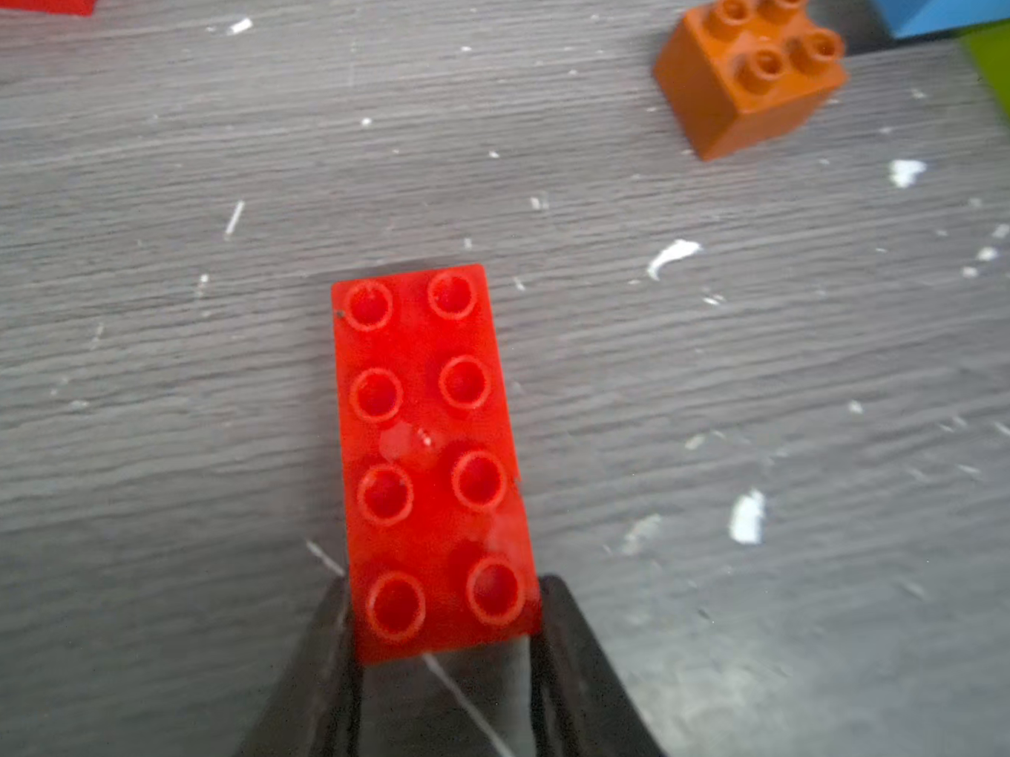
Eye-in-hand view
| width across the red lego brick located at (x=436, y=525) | 3.1 centimeters |
